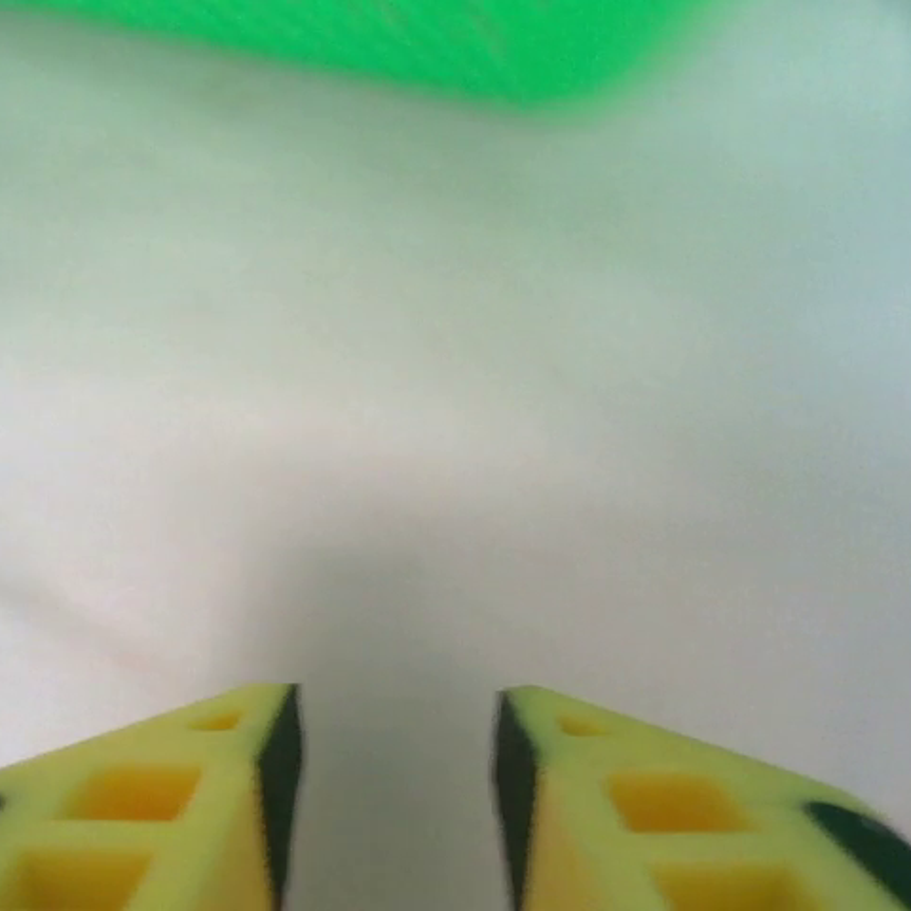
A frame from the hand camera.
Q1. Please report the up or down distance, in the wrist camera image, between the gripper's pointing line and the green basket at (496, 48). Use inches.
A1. up 3.0

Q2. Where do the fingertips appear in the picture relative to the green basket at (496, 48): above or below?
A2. below

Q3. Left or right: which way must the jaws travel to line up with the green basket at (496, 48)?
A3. right

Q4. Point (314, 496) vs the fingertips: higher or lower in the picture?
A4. higher

